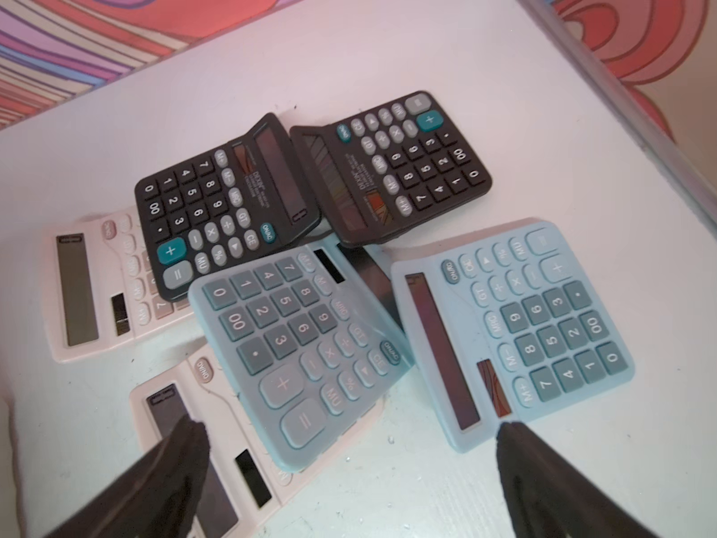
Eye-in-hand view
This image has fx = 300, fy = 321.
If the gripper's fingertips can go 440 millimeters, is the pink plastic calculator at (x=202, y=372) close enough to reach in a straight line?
Yep.
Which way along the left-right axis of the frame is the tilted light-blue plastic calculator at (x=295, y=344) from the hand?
left
